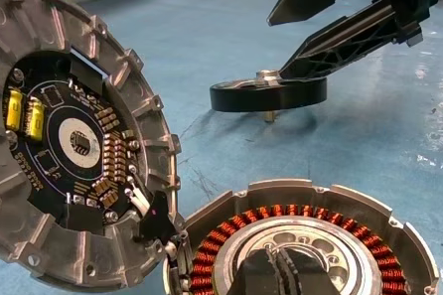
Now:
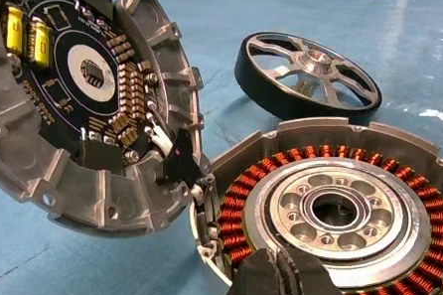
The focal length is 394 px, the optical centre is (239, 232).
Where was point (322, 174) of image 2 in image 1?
[286, 232]
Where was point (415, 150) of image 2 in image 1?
[371, 211]
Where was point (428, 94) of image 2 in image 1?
[395, 140]
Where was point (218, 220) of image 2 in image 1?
[189, 273]
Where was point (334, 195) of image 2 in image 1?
[294, 252]
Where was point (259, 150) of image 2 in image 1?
[230, 208]
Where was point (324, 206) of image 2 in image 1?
hidden
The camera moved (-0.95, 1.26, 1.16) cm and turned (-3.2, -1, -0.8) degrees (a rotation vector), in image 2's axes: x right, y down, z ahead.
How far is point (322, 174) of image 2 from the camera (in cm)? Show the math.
Same point in image 1: (286, 232)
Lens distortion: small
Without the rotation = (286, 232) rotated by (3.2, 1, 0.8) degrees = (293, 211)
Disparity in y = 211 − 174 = 37 px
Pixels from centre = 211 − 232 = -21 px
Depth = (focal length × move down − pixels from centre × move ahead) ÷ disparity = (394 × 1.26 − (-21) × 1.16) ÷ 37 = (496.44 − (-24.36)) ÷ 37 = 520.8 ÷ 37 = 14.1 cm
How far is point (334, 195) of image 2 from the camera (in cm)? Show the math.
Same point in image 1: (294, 252)
Lens distortion: small
Without the rotation = (294, 252) rotated by (3.2, 1, 0.8) degrees = (301, 231)
Disparity in y = 231 − 195 = 36 px
Pixels from centre = 231 − 232 = -1 px
Depth = (focal length × move down − pixels from centre × move ahead) ÷ disparity = (394 × 1.26 − (-1) × 1.16) ÷ 36 = (496.44 − (-1.16)) ÷ 36 = 497.6 ÷ 36 = 13.8 cm
